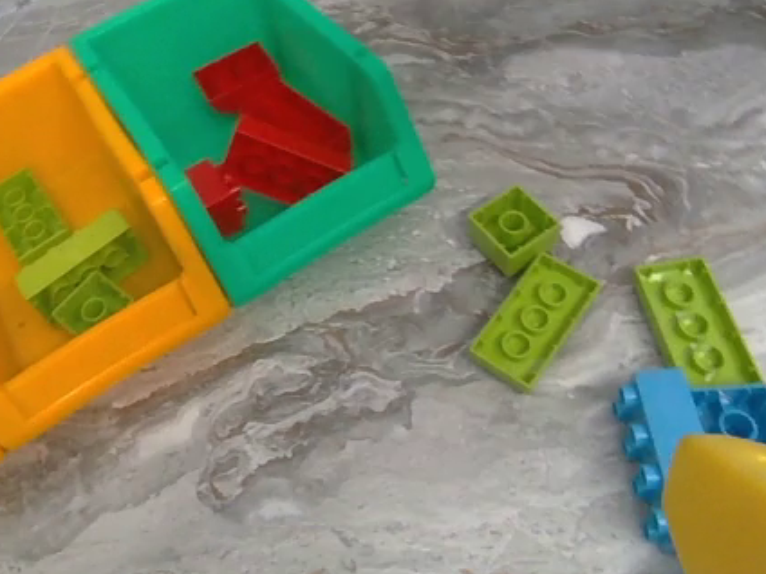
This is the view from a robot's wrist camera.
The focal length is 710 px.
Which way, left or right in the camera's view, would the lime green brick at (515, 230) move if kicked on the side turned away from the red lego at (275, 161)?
left
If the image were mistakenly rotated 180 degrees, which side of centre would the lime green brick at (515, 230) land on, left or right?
left
